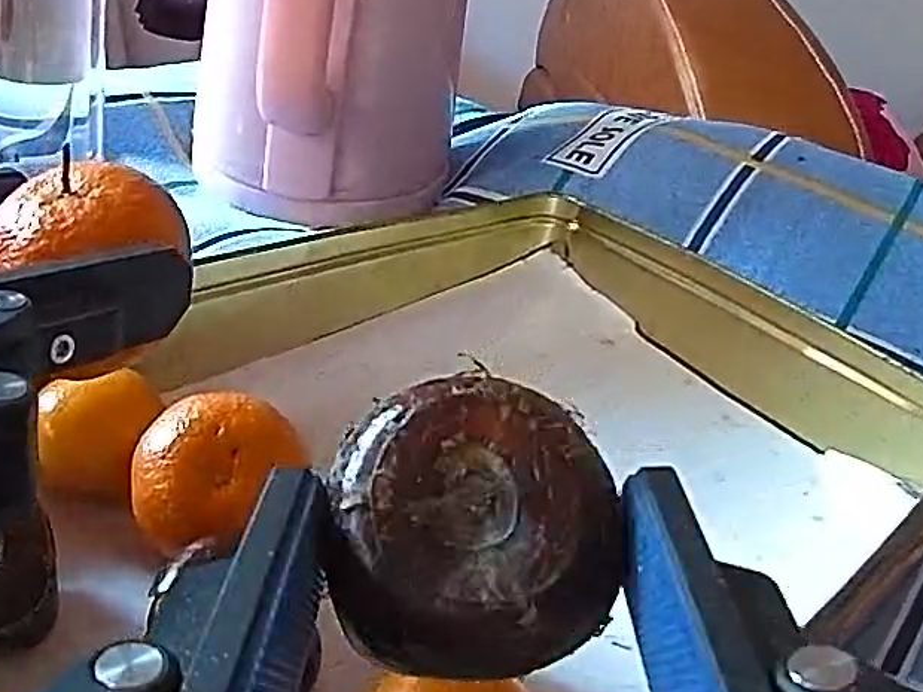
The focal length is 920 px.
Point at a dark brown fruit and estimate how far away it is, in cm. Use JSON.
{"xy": [475, 543], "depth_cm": 10.8}
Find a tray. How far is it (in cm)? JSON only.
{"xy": [815, 456], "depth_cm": 29.4}
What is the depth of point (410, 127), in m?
0.44
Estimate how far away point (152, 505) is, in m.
0.20
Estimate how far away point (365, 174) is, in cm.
43.3
